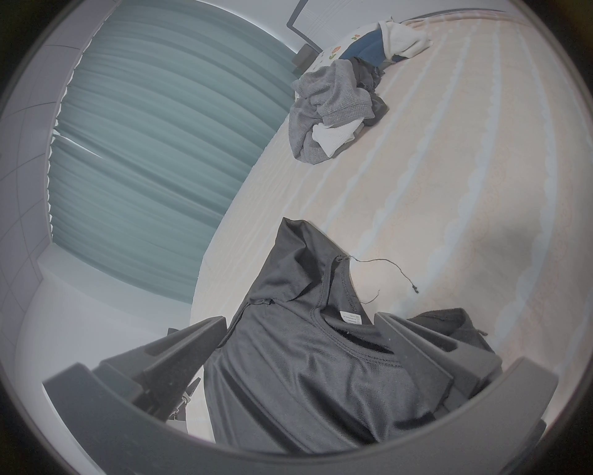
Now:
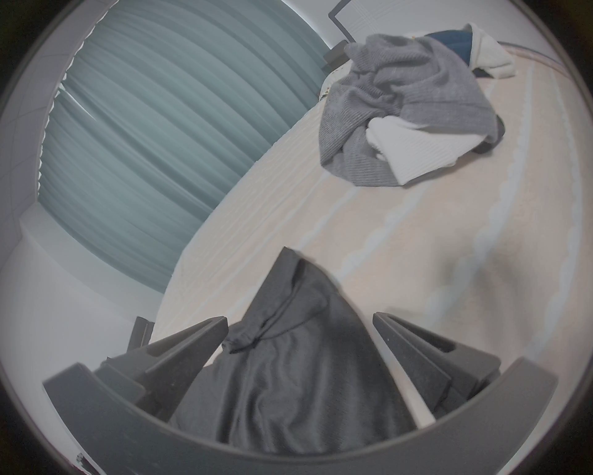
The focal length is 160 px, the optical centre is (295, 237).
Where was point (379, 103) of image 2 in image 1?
[315, 115]
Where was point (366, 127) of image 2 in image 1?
[311, 131]
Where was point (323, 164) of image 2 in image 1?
[296, 157]
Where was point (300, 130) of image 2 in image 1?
[283, 133]
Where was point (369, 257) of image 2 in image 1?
[317, 193]
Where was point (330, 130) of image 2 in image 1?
[294, 137]
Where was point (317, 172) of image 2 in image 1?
[295, 162]
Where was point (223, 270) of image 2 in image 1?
[245, 241]
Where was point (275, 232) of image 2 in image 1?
[275, 204]
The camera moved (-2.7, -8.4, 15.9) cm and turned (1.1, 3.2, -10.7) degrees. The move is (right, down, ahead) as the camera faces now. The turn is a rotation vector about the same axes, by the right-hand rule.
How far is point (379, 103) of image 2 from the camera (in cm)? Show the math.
Same point in image 1: (315, 115)
Lens distortion: too large to triangulate
Depth ≈ 13.7 cm
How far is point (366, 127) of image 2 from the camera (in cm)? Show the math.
Same point in image 1: (311, 131)
Lens distortion: too large to triangulate
Depth ≈ 16.3 cm
